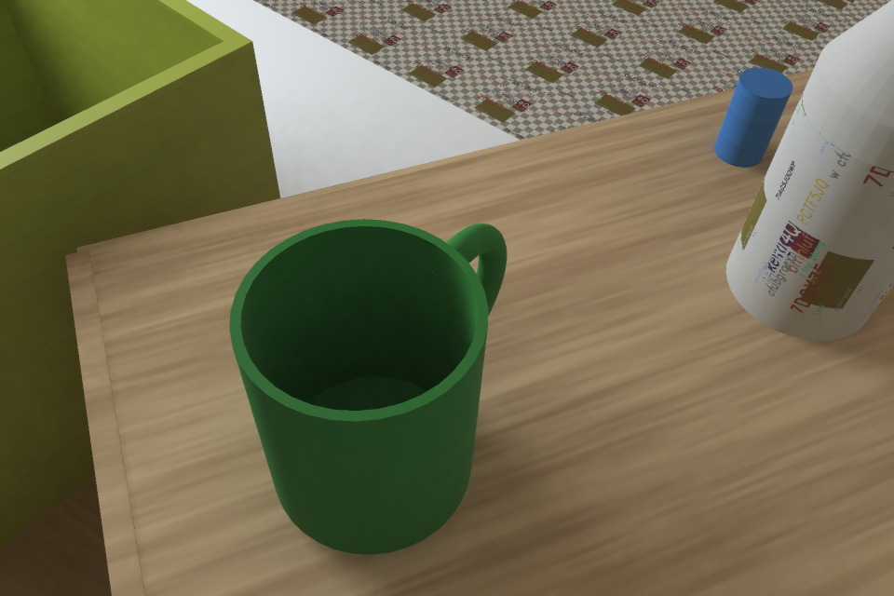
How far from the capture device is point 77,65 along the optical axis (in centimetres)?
54.1

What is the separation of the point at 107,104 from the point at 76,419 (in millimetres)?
182

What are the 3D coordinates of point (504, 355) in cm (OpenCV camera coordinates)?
(2.3, 2.3, 31.2)

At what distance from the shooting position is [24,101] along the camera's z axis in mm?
623

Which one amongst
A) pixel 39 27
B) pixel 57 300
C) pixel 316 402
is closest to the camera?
pixel 316 402

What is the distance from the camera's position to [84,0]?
0.47 meters

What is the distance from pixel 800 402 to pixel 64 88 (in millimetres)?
544

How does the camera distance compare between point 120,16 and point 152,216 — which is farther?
point 120,16

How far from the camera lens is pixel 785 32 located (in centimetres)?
240.3

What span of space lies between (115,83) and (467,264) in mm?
381

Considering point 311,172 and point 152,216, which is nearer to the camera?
point 152,216

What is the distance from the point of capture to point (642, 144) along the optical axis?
398 mm

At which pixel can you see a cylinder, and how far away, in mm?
[752, 116], 367 mm

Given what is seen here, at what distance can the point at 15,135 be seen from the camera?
63.2 centimetres

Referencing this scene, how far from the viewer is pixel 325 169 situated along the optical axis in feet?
2.15

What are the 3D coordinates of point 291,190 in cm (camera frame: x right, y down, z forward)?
(-12.6, -8.7, 63.8)

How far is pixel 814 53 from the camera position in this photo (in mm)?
2333

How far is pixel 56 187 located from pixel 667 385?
27.2 centimetres
